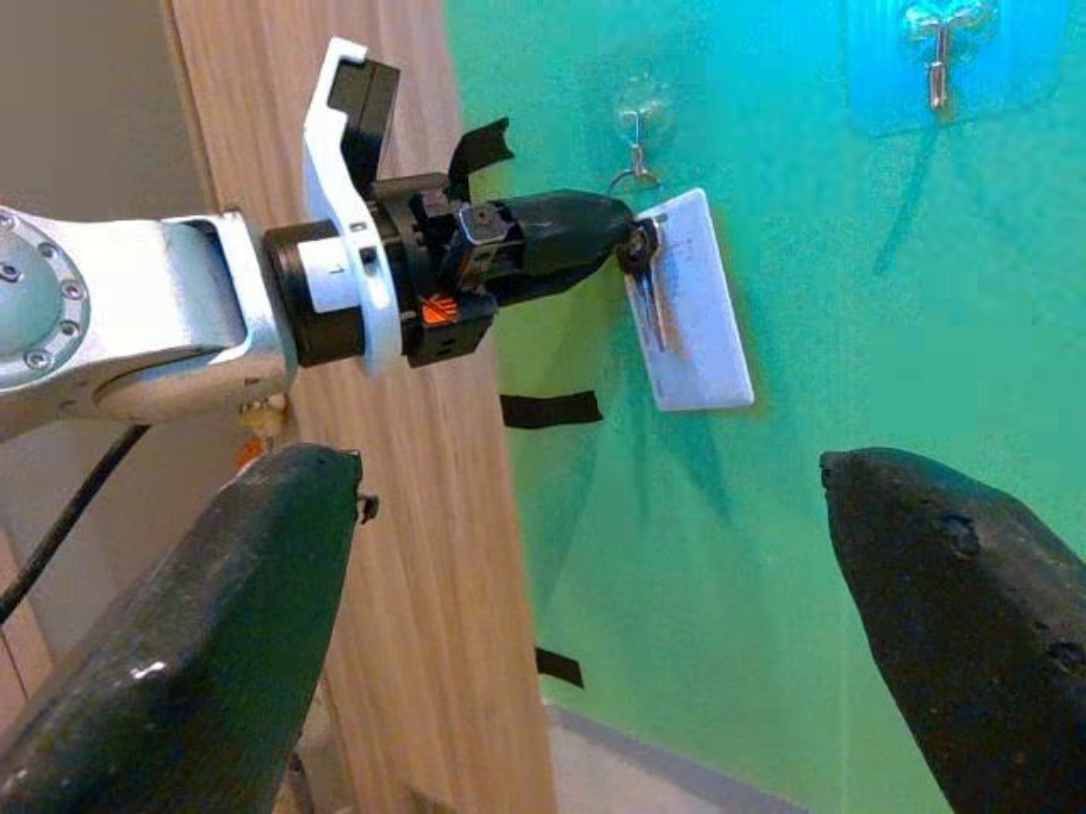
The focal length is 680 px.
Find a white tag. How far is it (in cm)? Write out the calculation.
Pixel: (699, 373)
Opposite edges: (658, 208), (706, 409)
Span in the image = √((706 - 658)² + (409 - 208)²) = 207 px
Actual span ≈ 8.3 cm
Depth = focal length × actual span / span in the image = 680 × 8.3 / 207 = 27.3 cm
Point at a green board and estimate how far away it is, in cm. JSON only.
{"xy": [906, 267], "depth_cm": 22.5}
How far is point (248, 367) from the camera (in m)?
0.210
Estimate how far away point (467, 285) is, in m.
0.229
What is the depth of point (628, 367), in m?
0.302
